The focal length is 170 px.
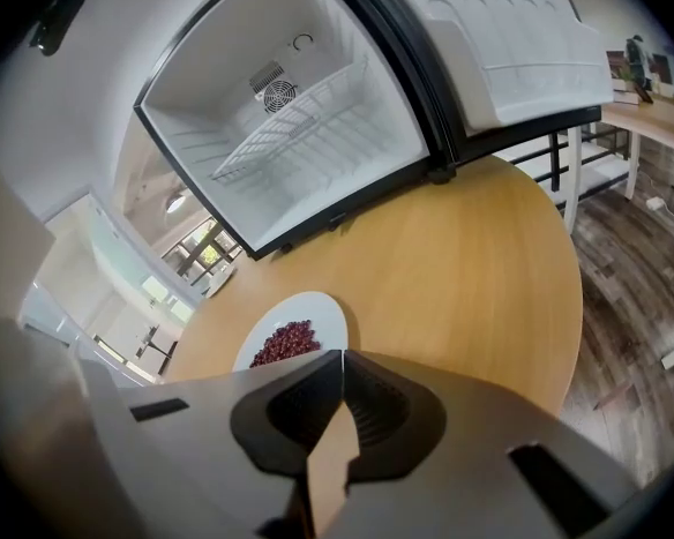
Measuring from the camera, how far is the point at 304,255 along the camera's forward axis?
32.0 cm

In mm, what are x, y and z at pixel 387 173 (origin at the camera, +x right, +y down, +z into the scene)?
(79, -152, 251)

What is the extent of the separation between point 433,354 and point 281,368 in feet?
0.30

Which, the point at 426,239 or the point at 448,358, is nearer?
the point at 448,358

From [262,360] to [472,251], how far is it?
9.06 inches

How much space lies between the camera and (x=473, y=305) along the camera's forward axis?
102 millimetres

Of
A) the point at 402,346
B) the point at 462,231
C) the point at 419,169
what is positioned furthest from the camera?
the point at 419,169

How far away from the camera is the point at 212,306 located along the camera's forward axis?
0.45m

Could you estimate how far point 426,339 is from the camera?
0.352 ft

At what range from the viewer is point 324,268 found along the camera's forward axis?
247 mm

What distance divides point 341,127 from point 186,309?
224.8cm

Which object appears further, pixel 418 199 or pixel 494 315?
pixel 418 199

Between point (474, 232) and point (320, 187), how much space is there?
37.5 cm

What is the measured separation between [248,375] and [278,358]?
0.09m

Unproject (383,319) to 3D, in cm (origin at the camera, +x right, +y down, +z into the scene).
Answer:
(3.8, 4.1, 13.9)

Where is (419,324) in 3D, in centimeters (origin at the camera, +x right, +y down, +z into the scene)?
(6.0, 4.1, 11.8)

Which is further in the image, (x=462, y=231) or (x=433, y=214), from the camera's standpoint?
(x=433, y=214)

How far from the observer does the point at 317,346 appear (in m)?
0.14

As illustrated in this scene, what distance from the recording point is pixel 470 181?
0.20m

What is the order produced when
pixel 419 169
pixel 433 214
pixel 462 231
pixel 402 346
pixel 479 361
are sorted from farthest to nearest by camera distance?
pixel 419 169 > pixel 433 214 > pixel 462 231 > pixel 402 346 > pixel 479 361

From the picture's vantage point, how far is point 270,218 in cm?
40.6

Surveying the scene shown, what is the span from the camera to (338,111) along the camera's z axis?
325 millimetres

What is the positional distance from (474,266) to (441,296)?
0.129ft
